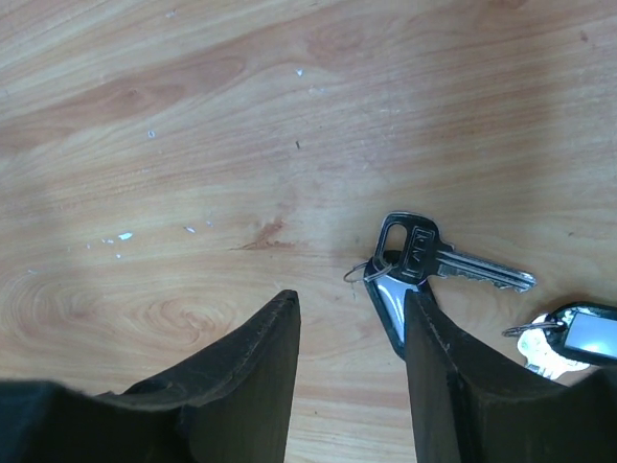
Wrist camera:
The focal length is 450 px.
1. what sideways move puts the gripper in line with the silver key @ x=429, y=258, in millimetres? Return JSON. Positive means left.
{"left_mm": -32}
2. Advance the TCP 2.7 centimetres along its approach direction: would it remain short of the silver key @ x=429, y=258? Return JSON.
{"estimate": false}
